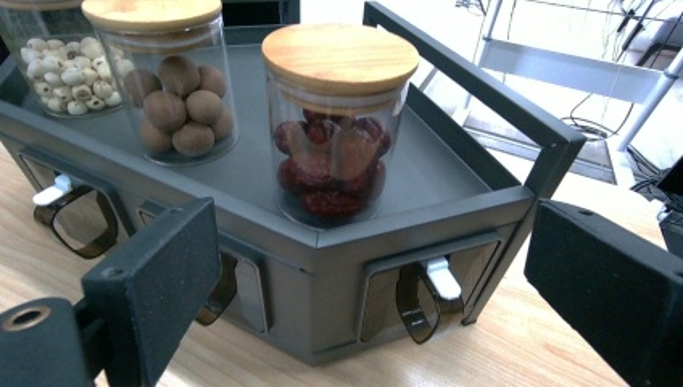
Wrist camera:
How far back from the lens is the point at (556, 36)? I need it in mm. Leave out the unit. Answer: 2258
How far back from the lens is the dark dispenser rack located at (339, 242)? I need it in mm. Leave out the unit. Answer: 141
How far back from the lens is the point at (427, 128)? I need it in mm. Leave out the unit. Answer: 243
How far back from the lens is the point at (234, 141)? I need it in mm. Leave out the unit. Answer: 208
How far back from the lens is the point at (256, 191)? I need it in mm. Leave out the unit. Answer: 184
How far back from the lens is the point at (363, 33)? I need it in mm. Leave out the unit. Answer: 152
